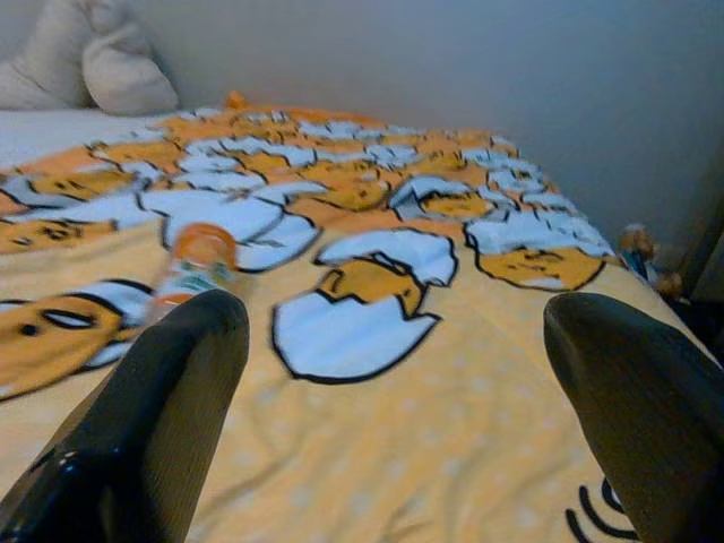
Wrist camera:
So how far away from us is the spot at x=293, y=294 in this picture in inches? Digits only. 14.8
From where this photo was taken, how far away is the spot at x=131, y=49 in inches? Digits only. 45.6
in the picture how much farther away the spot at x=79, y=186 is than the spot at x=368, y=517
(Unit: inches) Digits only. 15.0
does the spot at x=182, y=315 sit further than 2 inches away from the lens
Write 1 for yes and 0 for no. 1
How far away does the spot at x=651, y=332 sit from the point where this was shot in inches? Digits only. 2.9
